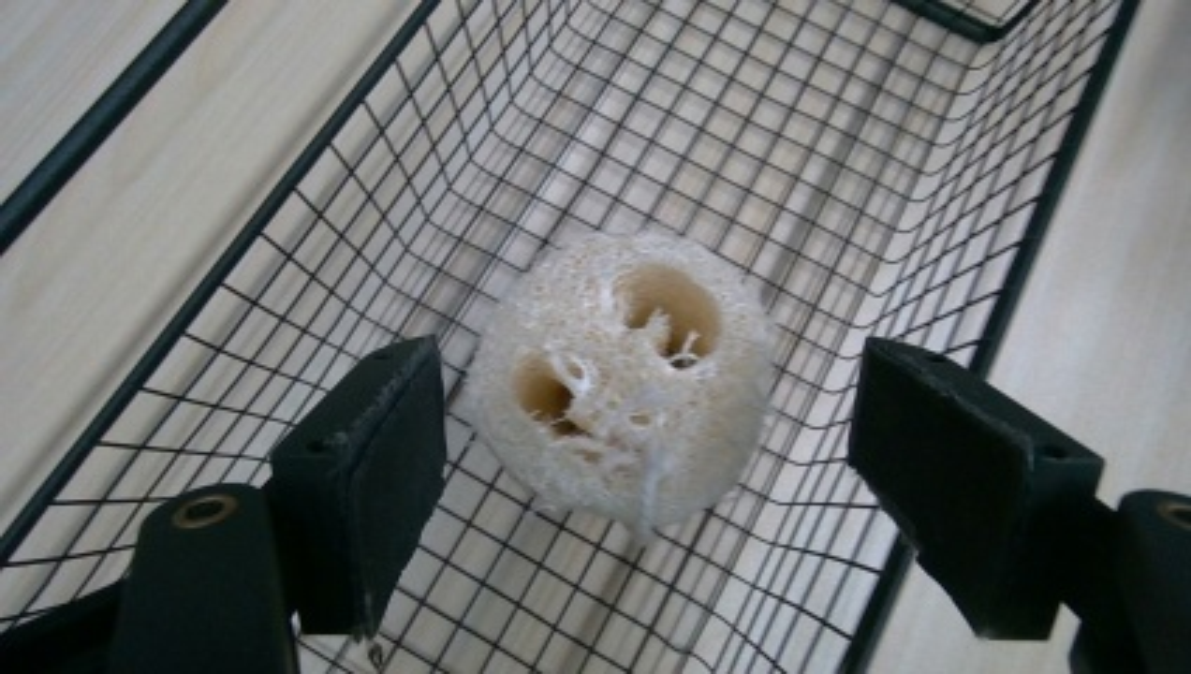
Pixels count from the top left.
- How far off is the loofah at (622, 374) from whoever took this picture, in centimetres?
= 12
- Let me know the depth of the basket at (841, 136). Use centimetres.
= 22
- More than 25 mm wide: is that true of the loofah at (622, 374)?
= Yes
